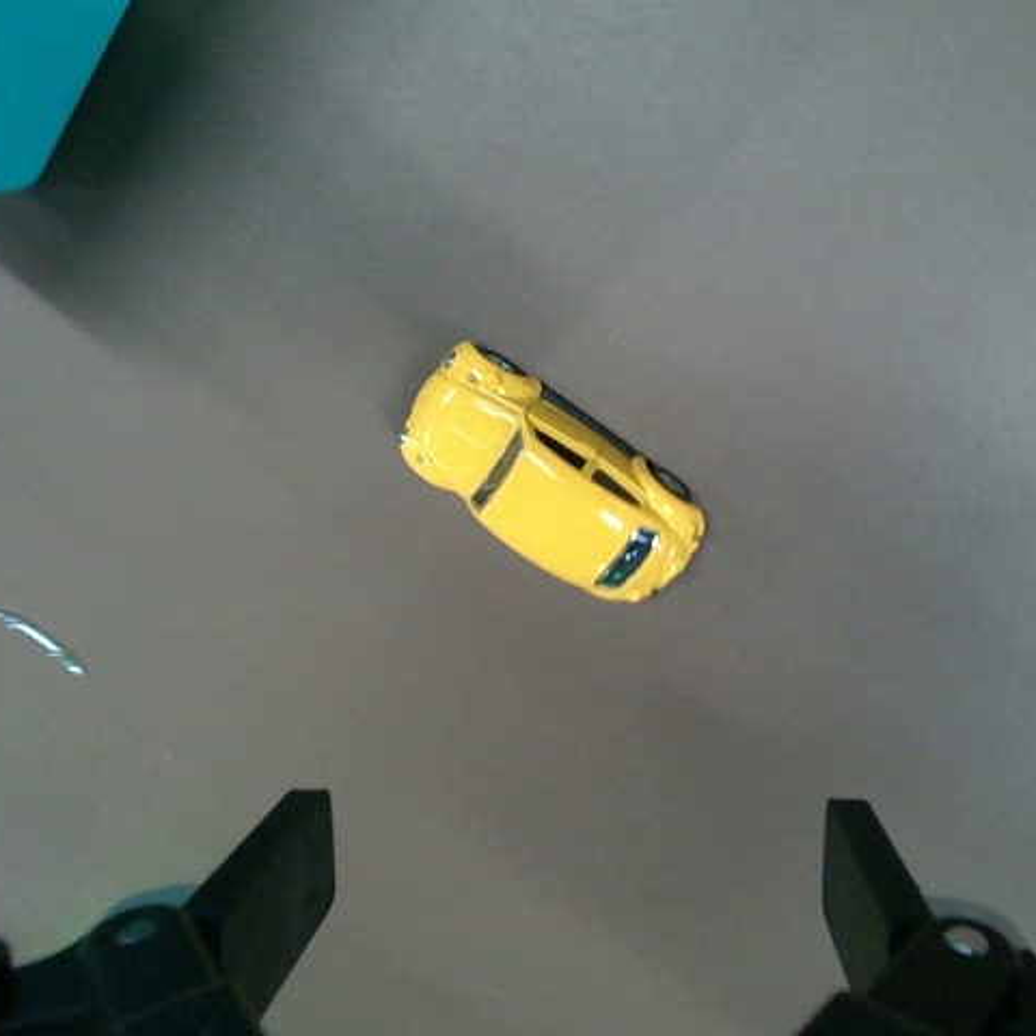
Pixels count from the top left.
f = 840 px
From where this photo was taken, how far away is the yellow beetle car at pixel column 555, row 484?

25.8 centimetres

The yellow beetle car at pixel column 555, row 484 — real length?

10.4 centimetres

